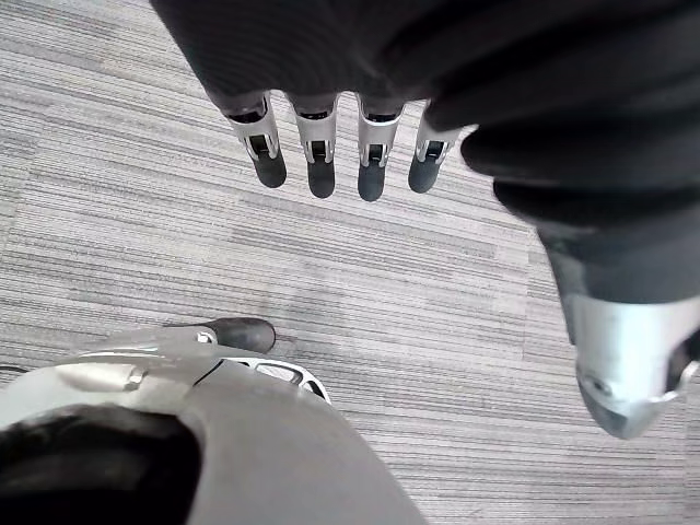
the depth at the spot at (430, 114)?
approx. 77 millimeters
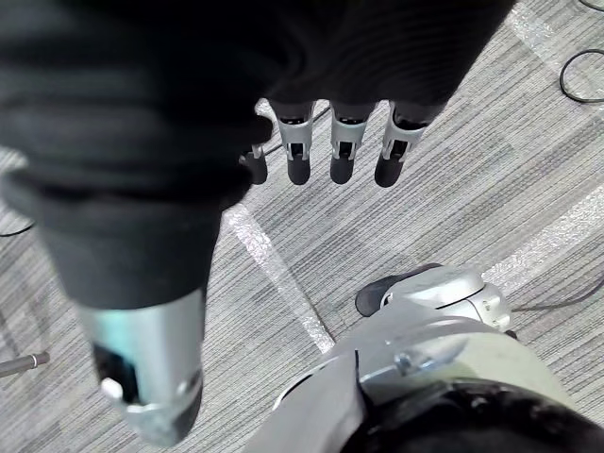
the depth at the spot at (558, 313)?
approx. 504 millimeters
